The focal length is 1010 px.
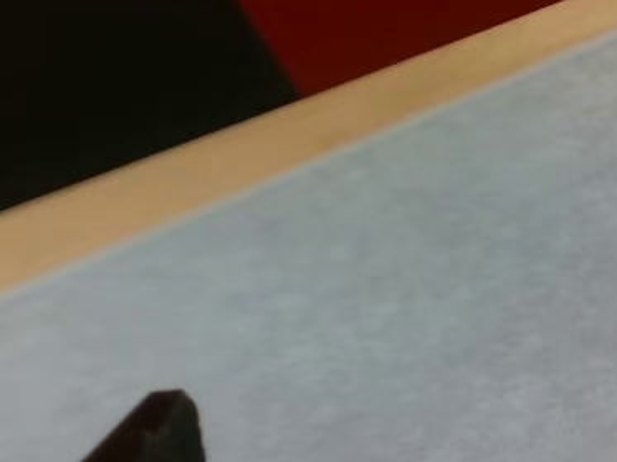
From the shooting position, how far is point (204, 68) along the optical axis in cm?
85.1

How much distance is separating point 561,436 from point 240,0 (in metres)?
0.547

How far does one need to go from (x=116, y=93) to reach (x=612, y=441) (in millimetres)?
558

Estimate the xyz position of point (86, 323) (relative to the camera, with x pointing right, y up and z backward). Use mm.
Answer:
(-88, -37, -410)

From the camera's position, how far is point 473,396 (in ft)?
1.256

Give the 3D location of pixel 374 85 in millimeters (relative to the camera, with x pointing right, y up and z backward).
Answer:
(33, 72, -495)

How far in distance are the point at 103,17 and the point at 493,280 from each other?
0.464 meters

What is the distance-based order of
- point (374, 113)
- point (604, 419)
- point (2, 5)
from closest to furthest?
point (604, 419), point (374, 113), point (2, 5)

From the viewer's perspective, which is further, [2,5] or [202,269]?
[2,5]

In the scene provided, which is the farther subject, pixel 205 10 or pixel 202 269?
pixel 205 10

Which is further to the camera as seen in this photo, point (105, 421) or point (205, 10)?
point (205, 10)

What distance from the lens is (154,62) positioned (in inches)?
32.35

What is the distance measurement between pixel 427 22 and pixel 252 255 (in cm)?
57.0

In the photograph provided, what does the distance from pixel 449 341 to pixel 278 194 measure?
0.346 ft

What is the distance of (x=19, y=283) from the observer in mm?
424

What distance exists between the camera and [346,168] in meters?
0.460

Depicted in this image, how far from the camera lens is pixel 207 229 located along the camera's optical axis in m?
0.439

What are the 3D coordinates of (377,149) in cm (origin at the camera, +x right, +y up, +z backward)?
(3.2, 3.8, -46.6)

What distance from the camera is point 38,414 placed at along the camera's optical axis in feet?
1.267

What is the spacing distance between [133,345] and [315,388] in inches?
2.94

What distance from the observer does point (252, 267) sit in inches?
16.75

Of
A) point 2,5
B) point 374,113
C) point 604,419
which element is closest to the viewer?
point 604,419

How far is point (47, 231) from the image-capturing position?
441 mm
